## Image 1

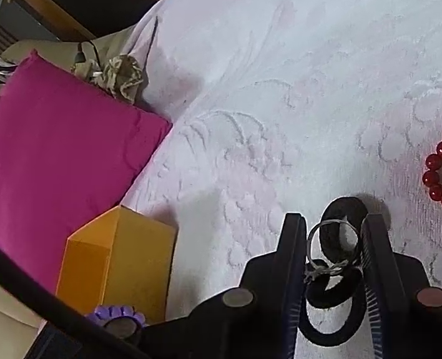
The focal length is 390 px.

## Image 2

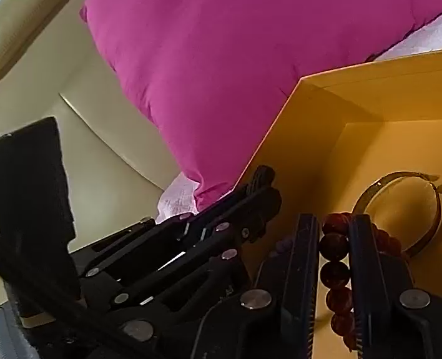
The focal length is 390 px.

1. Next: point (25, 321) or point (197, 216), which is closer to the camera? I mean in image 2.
Point (25, 321).
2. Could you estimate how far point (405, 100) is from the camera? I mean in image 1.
22.0cm.
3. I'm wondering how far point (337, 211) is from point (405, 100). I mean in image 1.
8.4cm.
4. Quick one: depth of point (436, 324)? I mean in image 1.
6.7cm.
